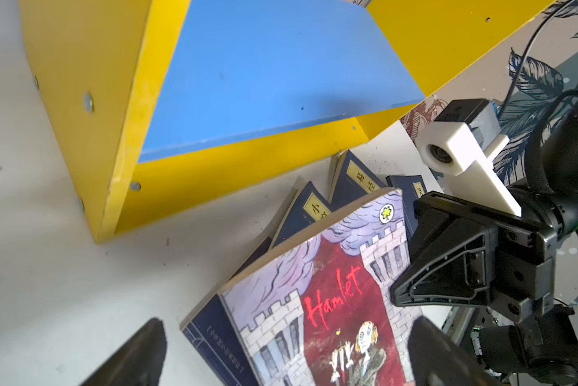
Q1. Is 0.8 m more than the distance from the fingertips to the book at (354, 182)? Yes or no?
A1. Yes.

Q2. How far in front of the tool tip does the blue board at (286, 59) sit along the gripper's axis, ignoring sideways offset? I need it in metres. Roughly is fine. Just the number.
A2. 0.24

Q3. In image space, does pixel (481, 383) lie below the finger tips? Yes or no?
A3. Yes.

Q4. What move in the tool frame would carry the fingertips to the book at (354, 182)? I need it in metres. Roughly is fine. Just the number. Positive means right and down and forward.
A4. (0.12, 0.14, 0.36)

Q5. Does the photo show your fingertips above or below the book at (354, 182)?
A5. Below.

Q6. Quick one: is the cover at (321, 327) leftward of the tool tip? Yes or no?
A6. No.

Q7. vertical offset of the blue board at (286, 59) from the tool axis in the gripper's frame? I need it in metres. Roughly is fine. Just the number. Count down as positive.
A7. -0.06

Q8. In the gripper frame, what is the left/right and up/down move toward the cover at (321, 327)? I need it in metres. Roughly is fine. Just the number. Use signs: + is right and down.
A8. (0.02, 0.07)

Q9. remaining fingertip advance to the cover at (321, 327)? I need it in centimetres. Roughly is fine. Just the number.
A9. 5

